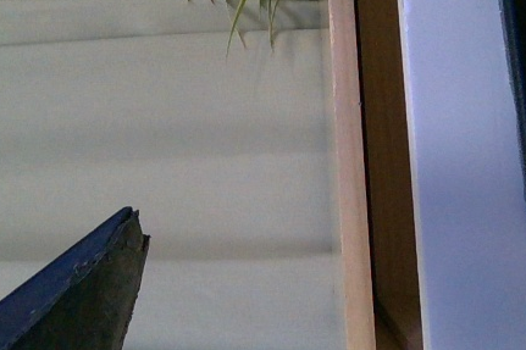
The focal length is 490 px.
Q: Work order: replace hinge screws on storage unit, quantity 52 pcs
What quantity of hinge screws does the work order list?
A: It lists 52 pcs.
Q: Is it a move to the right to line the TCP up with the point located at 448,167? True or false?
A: true
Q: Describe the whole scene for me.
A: A pale, off-white surface with soft horizontal shadow bands fills most of the left side, with some thin green leaf tips hanging in at the top. A dark, worn, pointed piece, likely a gripper finger, pokes in from the lower left. On the right there's a vertical wooden edge, a dark brown gap beside it, and a smooth pale lavender panel.
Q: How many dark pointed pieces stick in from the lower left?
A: There's one.
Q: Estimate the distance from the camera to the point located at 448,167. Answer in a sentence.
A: Relative to the camera, the point located at 448,167 sits at a depth of 12.0 cm.
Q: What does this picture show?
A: It's a close view of a pale banded surface next to a wooden edge and a pale lavender panel, with a dark pointed piece at the lower left.
